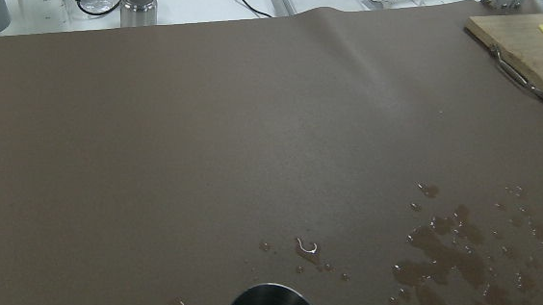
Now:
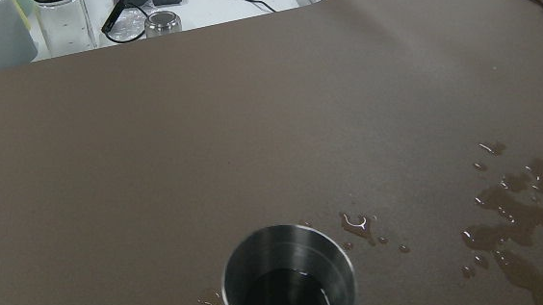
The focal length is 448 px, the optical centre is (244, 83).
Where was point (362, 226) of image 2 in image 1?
[313, 252]
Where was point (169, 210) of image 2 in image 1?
[143, 217]
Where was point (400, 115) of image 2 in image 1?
[355, 148]
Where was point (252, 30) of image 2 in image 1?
[231, 35]
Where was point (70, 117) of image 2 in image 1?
[48, 106]
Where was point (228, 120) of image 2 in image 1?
[202, 131]
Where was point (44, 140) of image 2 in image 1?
[21, 128]
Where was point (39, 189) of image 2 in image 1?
[17, 180]
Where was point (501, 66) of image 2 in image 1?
[446, 111]
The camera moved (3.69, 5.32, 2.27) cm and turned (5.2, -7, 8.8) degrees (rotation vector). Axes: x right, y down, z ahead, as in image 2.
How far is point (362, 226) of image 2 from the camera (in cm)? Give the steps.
Match in image 1: (313, 252)
Lens distortion: small
With the camera's turn undone = (313, 252) rotated by (-5.2, 7, -8.8) degrees = (405, 288)
Shift in y = 288 − 226 = 62 px
Pixels from centre = 288 − 83 = 205 px
Depth = (focal length × move down − pixels from centre × move ahead) / shift = (448 × 5.32 − 205 × 2.27) / 62 = (2383.36 − 465.35) / 62 = 1918.01 / 62 = 30.9 cm
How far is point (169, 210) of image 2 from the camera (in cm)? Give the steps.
Match in image 1: (143, 217)
Lens distortion: small
With the camera's turn undone = (143, 217) rotated by (-5.2, 7, -8.8) degrees = (222, 270)
Shift in y = 270 − 210 = 60 px
Pixels from centre = 270 − 83 = 187 px
Depth = (focal length × move down − pixels from centre × move ahead) / shift = (448 × 5.32 − 187 × 2.27) / 60 = (2383.36 − 424.49) / 60 = 1958.87 / 60 = 32.6 cm
